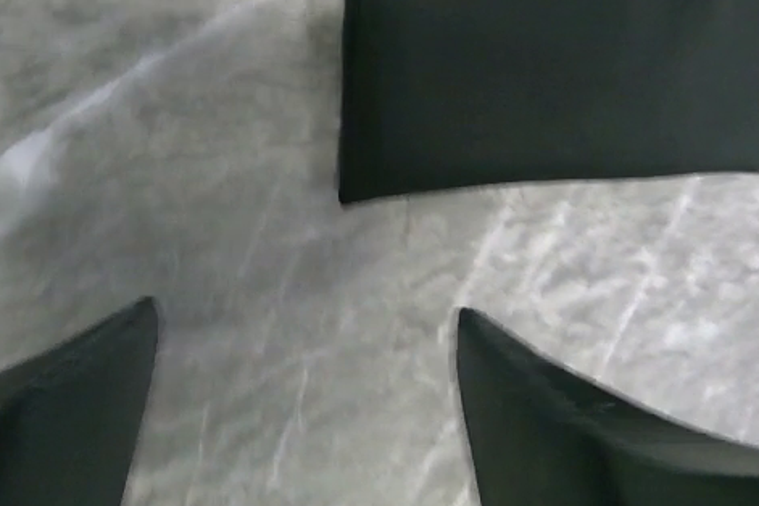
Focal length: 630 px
The black cloth at (574, 15) — how far ahead of the fingertips along the approach axis in inches? Answer: 4.2
gripper axis vs the black cloth at (574, 15): inside 2 inches? Reply YES or NO. Answer: NO.
